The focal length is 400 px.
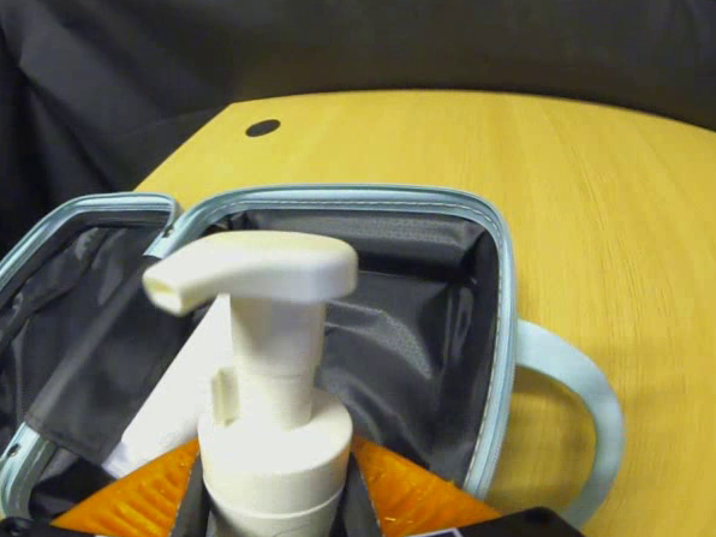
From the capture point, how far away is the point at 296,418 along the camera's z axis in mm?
91

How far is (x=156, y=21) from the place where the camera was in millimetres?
467

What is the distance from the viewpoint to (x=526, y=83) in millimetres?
495

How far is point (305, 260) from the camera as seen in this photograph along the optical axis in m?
0.075

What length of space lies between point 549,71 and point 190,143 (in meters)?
0.593

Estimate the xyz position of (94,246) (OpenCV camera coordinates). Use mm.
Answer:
(-265, -27, 323)

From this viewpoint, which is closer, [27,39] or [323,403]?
[323,403]

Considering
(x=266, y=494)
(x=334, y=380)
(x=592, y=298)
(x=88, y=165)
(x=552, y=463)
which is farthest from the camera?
(x=88, y=165)

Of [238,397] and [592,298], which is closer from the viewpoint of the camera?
[238,397]

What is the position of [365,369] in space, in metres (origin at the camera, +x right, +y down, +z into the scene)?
(0.007, 0.071, 0.233)

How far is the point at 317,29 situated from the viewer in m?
0.480

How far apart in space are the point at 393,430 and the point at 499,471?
0.068 meters

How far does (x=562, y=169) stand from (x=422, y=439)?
1.175ft

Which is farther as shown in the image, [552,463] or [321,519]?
[552,463]

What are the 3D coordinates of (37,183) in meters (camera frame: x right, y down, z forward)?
(-0.709, -0.235, 0.625)

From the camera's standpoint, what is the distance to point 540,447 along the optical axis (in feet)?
0.563

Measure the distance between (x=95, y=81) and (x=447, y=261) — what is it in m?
0.790

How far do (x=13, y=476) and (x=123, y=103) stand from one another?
78.1 cm

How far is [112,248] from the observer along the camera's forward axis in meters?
0.315

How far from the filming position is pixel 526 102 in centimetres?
49.6

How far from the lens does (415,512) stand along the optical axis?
8.1cm

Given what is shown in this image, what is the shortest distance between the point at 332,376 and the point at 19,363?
28.8 cm

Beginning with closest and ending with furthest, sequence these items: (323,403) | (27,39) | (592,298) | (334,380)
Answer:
1. (323,403)
2. (334,380)
3. (592,298)
4. (27,39)
